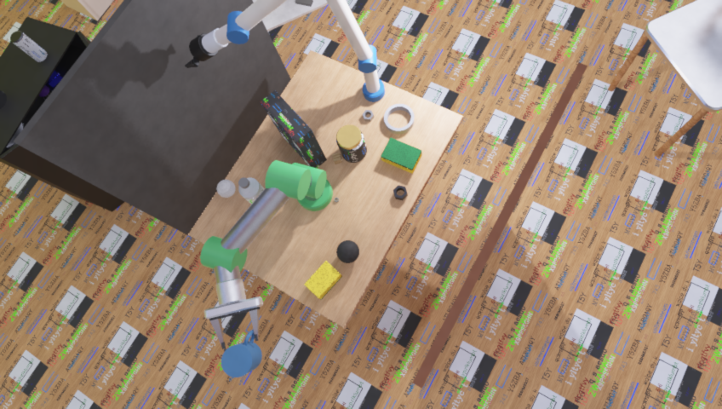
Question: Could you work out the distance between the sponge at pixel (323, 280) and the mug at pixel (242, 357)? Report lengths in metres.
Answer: 0.31 m.

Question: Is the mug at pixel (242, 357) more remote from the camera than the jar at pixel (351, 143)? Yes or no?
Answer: No.

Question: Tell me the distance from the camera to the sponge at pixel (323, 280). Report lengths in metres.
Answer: 1.41 m.

